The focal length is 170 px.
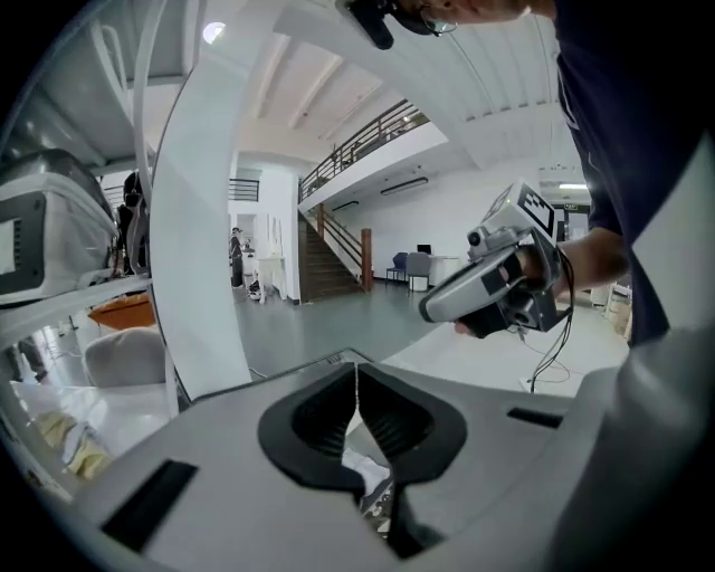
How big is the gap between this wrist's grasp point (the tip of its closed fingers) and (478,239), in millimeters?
191

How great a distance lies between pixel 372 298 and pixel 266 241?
255.9 centimetres

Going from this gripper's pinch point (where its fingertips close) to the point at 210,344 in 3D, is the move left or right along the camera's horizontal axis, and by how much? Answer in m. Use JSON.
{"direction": "left", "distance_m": 0.439}

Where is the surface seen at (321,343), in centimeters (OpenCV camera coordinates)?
(-31.4, 53.9, 141.2)

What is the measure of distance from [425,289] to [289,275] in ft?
7.936

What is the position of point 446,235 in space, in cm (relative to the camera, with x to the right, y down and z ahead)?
(175.6, -93.2, 300.5)

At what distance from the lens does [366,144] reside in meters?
2.936

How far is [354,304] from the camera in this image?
246.0 centimetres

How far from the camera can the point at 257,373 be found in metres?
0.963

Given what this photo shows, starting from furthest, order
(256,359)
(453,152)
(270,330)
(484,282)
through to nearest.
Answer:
(453,152), (270,330), (256,359), (484,282)

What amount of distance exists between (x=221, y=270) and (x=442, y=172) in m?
3.884

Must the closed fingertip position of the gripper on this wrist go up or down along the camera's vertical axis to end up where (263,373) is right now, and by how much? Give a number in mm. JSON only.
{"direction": "down", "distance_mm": 570}

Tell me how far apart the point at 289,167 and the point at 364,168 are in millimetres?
3897

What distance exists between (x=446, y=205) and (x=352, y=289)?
250.8 cm

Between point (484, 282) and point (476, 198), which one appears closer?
point (484, 282)

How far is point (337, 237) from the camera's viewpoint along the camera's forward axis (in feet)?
13.693

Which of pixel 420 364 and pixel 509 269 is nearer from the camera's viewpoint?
pixel 509 269

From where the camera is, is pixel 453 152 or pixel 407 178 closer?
pixel 453 152

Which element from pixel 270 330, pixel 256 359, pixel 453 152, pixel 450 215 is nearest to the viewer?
pixel 256 359

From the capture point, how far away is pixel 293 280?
233.8 centimetres

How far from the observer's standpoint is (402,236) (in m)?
3.739

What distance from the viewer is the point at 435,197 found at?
304.0 centimetres

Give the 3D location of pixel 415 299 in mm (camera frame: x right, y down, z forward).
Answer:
(947, 285, 2639)

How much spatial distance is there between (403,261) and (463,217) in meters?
1.548

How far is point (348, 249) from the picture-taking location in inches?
150.84

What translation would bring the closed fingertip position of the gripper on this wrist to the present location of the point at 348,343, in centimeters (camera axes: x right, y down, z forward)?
(-8.5, 48.3, 130.9)

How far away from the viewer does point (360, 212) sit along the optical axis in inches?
179.99
